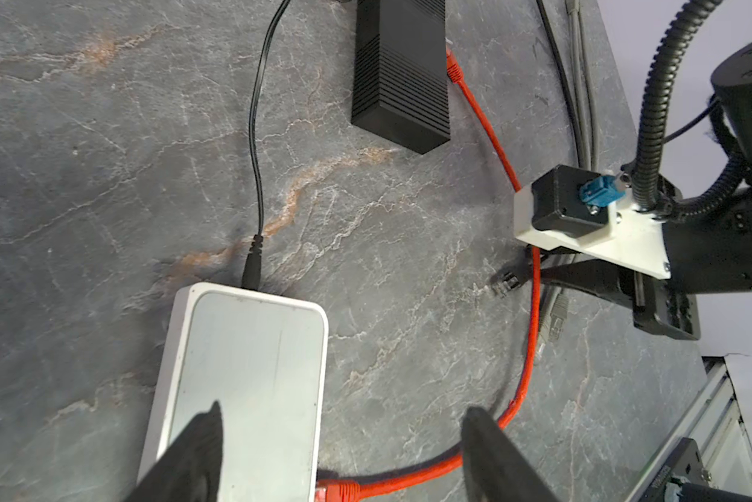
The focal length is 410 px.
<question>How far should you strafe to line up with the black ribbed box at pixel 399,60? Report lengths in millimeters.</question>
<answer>Right 48 millimeters</answer>
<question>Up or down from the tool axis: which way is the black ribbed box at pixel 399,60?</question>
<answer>Up</answer>
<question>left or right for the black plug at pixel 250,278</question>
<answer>Left</answer>
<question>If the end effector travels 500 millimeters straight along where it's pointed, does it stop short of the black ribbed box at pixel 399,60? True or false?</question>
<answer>False</answer>
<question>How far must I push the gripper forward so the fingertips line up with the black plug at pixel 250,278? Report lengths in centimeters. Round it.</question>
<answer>10 centimeters</answer>
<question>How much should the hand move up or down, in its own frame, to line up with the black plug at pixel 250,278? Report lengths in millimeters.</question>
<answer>Down 28 millimeters</answer>
